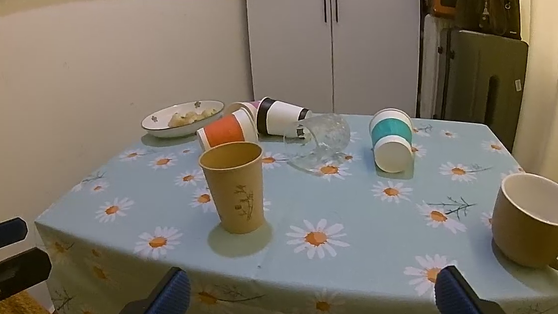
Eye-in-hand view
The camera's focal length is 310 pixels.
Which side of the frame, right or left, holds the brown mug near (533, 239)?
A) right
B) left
A
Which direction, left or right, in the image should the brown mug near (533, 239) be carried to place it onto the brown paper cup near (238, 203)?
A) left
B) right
A
